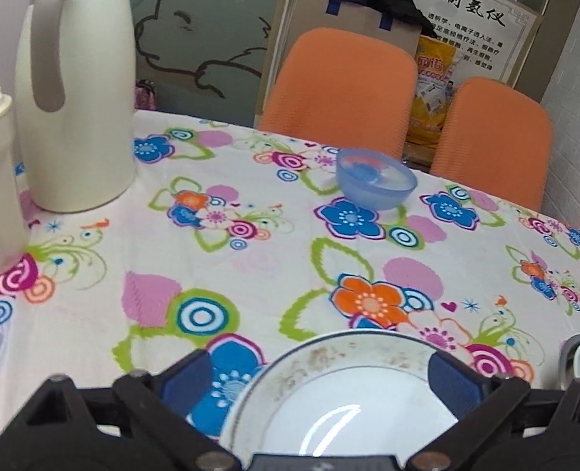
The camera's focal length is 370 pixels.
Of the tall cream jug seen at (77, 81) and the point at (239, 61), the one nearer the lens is the tall cream jug seen at (77, 81).
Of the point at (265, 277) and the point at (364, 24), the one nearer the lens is the point at (265, 277).
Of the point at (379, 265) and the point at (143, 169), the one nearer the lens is the point at (379, 265).
